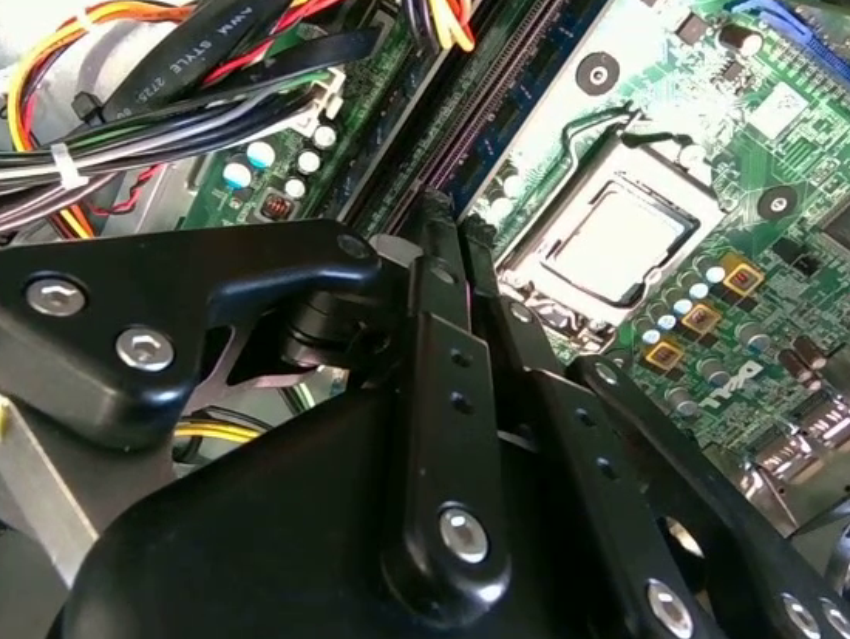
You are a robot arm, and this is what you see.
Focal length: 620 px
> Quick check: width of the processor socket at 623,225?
My estimate is 5.5 cm.
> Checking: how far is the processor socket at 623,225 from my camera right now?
18.6 cm, roughly.
